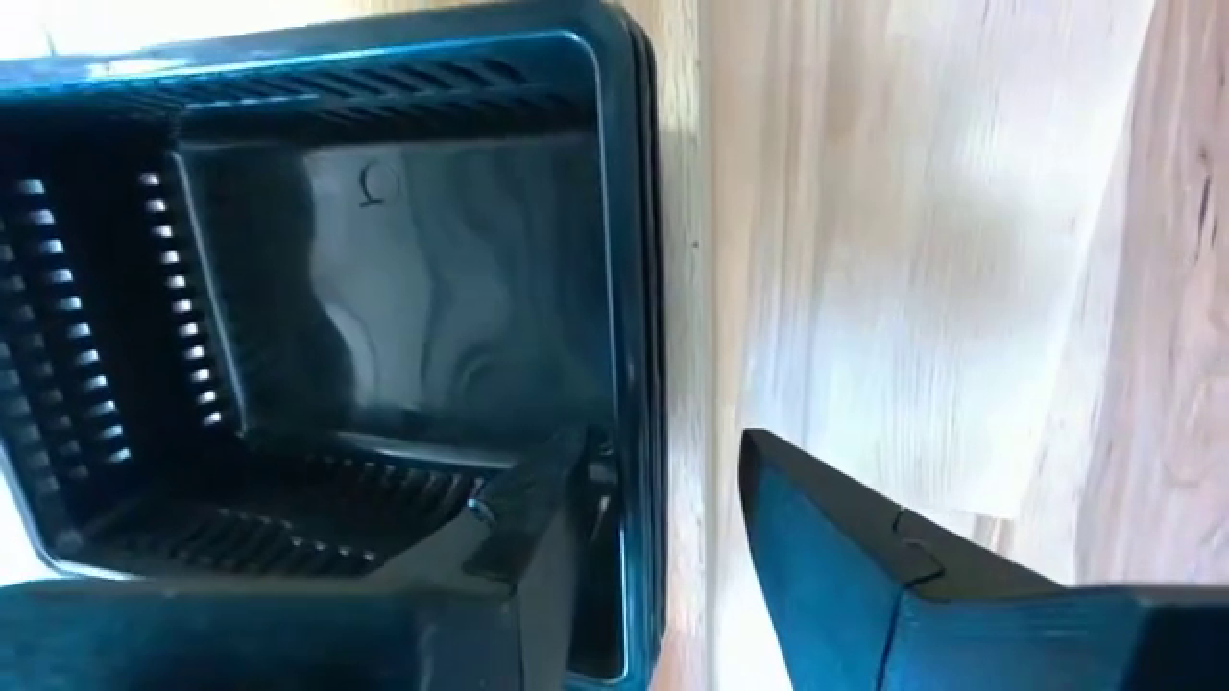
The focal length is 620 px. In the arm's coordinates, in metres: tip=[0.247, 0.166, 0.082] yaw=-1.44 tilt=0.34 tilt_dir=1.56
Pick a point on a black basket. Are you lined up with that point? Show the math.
Black basket: pixel (331, 210)
Spot straight below the gripper: (750, 330)
Gap right in the picture: about -0.136 m
Gap up in the picture: about 0.035 m
Picture right, in the arm's axes = (cos(yaw), sin(yaw)) = (cos(-1.44), sin(-1.44)) = (0.130, -0.991)
Picture up, in the arm's axes = (-sin(yaw), cos(yaw)) = (0.991, 0.130)
Move = gap right * picture right + gap up * picture up = -0.136 * (0.130, -0.991) + 0.035 * (0.991, 0.130) = (0.017, 0.139) m
Goal = tip + move = (0.247, 0.166) + (0.017, 0.139) = (0.264, 0.305) m
Length of the move = sqrt(0.017^2 + 0.139^2) = 0.140 m
Lined up (within 0.02 m)? 0.140 >= 0.02, so no
